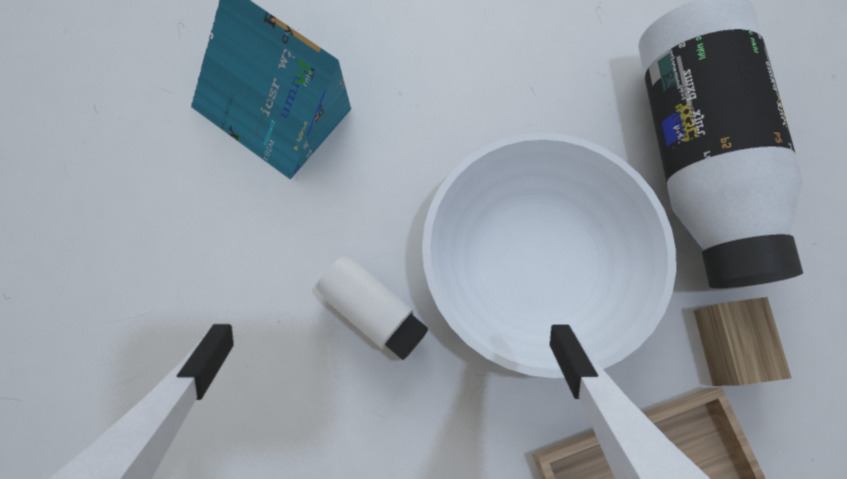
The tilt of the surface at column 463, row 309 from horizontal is 53 deg.
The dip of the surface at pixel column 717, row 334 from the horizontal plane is 90 deg.
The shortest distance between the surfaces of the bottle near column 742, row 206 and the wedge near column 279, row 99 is 0.123 m.
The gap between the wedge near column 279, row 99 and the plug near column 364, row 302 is 0.046 m.
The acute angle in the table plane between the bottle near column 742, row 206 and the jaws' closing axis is 86 deg.
